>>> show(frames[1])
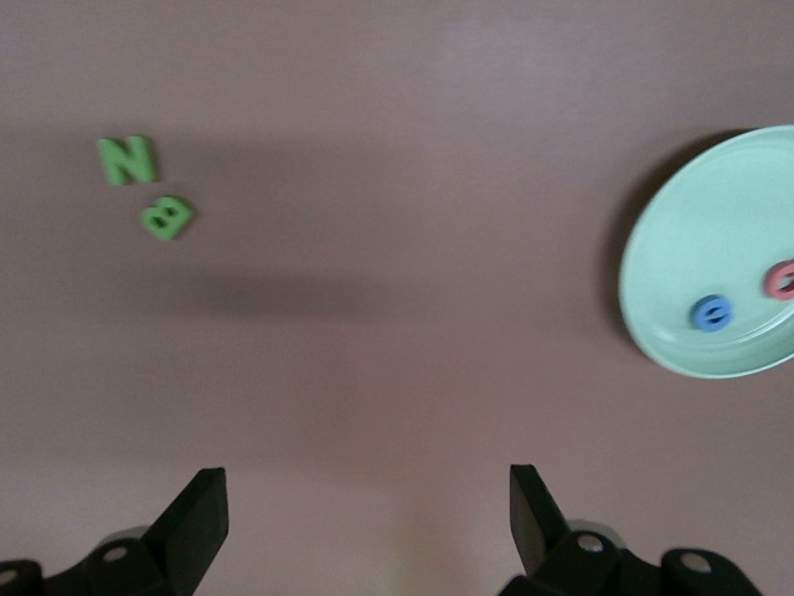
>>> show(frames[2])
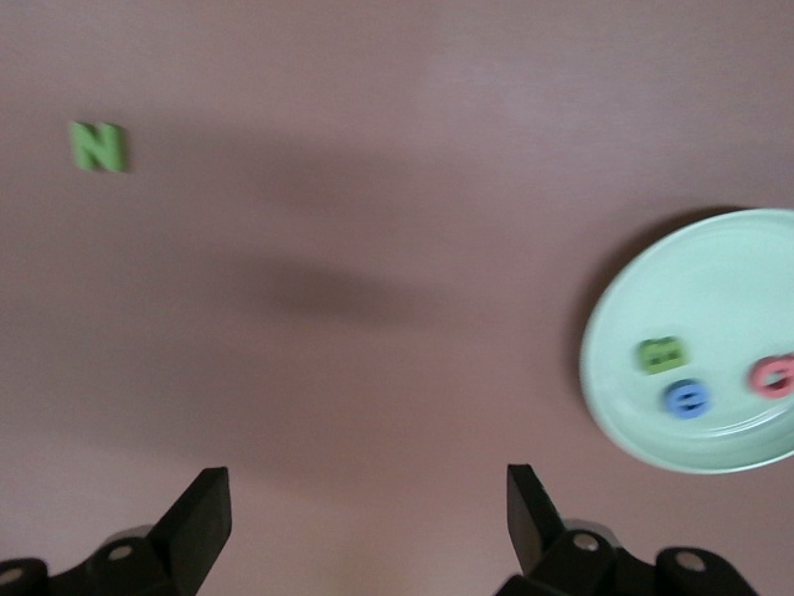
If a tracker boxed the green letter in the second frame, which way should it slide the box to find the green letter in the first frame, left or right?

left

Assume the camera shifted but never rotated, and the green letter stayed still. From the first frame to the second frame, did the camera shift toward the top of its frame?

yes

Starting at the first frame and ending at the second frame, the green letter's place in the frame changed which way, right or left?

right

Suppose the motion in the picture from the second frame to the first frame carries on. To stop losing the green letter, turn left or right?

left

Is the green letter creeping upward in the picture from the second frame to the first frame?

yes

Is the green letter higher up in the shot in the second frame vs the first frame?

no

